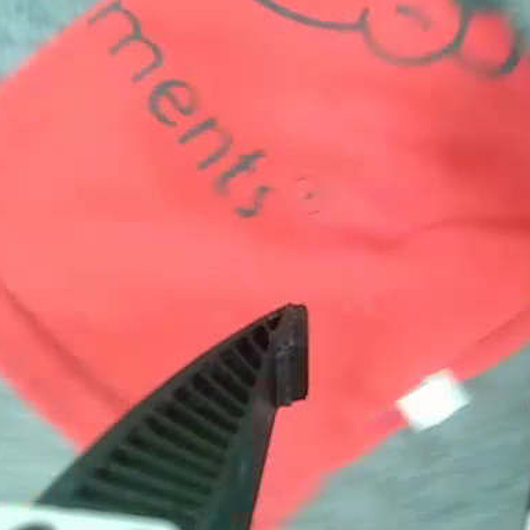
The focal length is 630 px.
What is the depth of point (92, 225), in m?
0.199
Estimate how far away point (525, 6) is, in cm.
18.7
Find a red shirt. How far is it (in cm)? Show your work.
Pixel: (288, 166)
Endpoints: (17, 388), (513, 31)
Apparent span = √((513 − 17)² + (388 − 31)²) = 611 px
Real span ≈ 19.8 cm
Distance = focal length × real span / apparent span = 630 × 19.8 / 611 = 20.4 cm
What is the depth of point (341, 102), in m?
0.192
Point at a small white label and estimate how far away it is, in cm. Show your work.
Pixel: (433, 402)
Endpoints: (406, 419), (459, 382)
Apparent span = √((459 − 406)² + (419 − 382)²) = 65 px
Real span ≈ 2.3 cm
Distance = focal length × real span / apparent span = 630 × 2.3 / 65 = 22.3 cm
